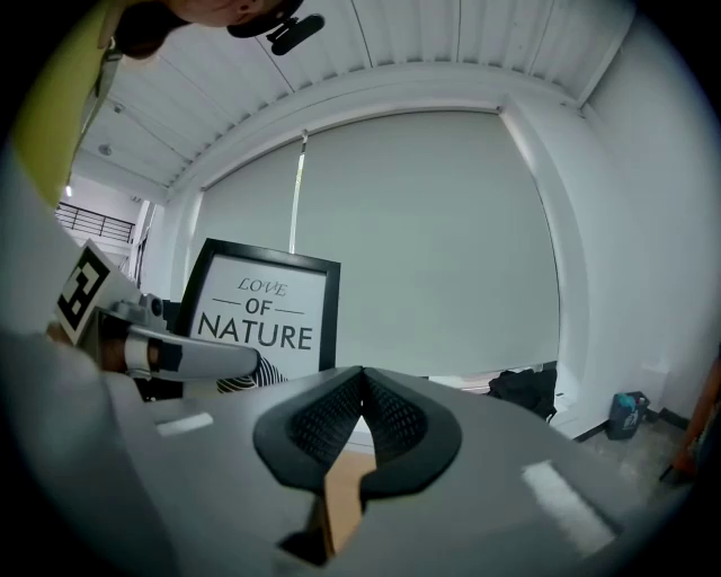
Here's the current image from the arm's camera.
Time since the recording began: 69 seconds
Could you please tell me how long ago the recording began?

The recording began 69 seconds ago.

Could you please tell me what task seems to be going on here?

A gripper seems to be holding a tan object above a grey surface.

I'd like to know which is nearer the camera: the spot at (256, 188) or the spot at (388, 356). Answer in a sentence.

Pretty sure it's the spot at (388, 356).

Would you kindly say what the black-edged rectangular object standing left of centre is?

It is a framed print with words on it.

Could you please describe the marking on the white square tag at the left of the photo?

It has a blocky black-and-white pattern, like a fiducial marker.

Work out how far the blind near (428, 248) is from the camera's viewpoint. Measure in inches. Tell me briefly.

Approximately 34.5 inches.

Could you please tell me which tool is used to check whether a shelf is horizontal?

A spirit level

